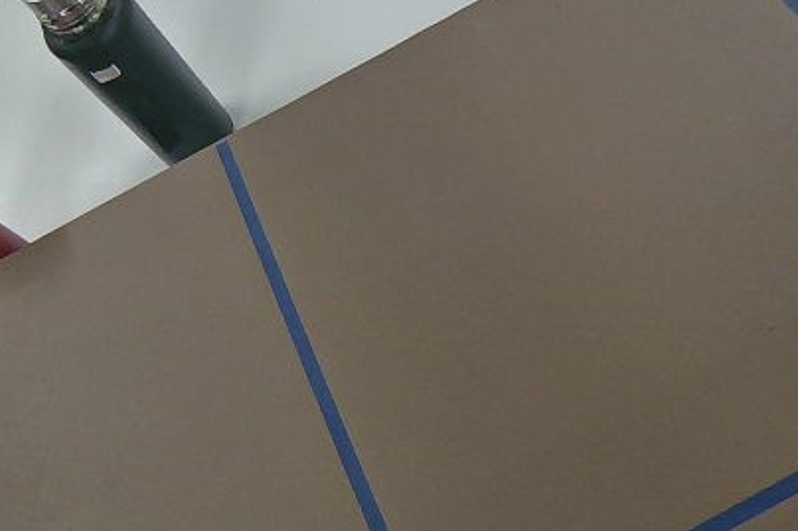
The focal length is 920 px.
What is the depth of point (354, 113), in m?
0.67
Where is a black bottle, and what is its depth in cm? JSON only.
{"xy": [95, 28], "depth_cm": 65.0}
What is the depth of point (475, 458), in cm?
54.3
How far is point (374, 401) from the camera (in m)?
0.57
